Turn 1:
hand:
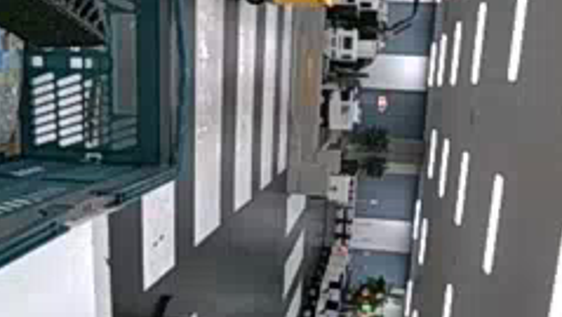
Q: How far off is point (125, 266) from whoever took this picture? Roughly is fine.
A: Close to 234 centimeters.
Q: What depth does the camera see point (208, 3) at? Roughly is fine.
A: The camera is 323 centimeters from point (208, 3).
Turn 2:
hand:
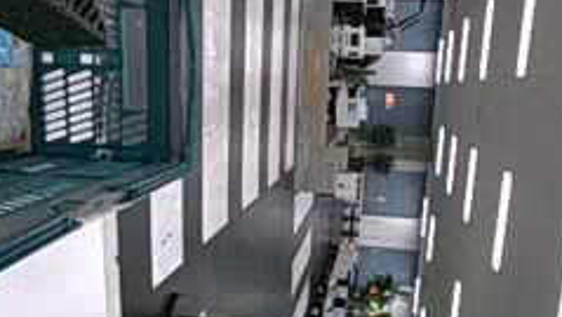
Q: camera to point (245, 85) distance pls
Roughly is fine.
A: Roughly 407 centimeters.
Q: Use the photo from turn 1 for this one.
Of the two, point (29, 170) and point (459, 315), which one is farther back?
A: point (459, 315)
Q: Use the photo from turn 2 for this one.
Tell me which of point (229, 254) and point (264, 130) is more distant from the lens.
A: Point (264, 130) is the more distant one.
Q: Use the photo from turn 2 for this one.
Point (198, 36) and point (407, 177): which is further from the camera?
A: The more distant is point (407, 177).
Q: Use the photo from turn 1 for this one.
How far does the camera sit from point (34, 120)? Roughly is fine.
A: Roughly 48 centimeters.
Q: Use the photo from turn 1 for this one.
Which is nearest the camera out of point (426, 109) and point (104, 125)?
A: Should be point (104, 125).
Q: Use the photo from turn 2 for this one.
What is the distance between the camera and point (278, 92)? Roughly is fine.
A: It's 530 centimeters away.
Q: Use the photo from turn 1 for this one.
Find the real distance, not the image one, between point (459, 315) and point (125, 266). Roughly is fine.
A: They're about 652 centimeters apart.
